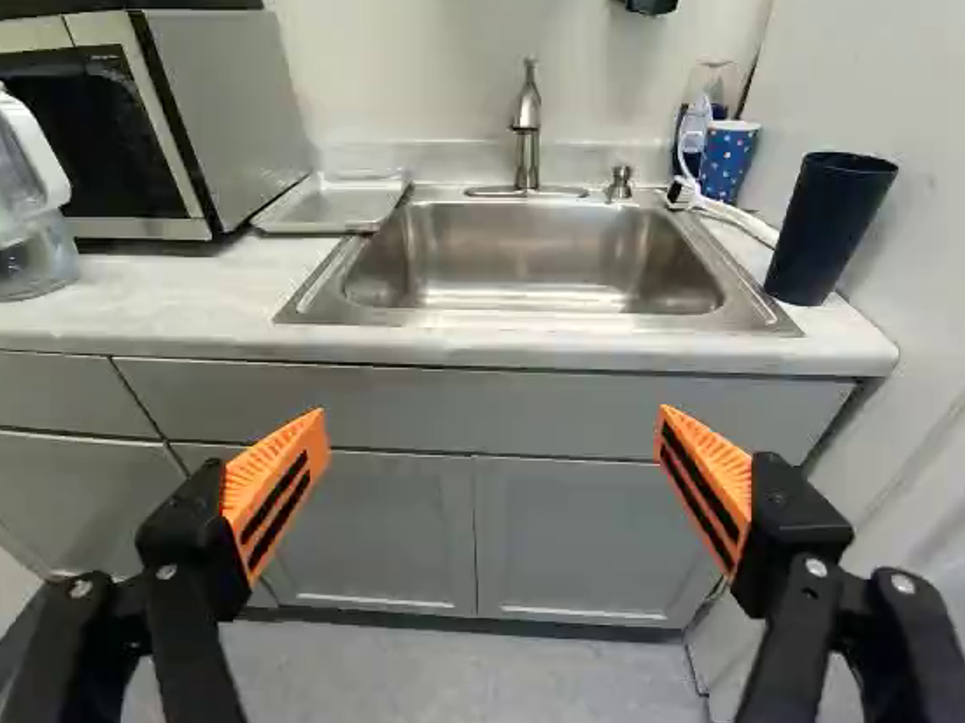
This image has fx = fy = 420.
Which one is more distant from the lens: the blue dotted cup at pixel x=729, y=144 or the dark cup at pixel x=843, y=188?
I think the blue dotted cup.

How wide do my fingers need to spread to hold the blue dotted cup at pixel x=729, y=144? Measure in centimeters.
8.5 cm wide.

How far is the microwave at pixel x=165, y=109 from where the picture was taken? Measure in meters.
It's roughly 0.544 m from the lens.

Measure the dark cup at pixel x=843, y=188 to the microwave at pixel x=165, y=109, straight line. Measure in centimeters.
My estimate is 82.3 cm.

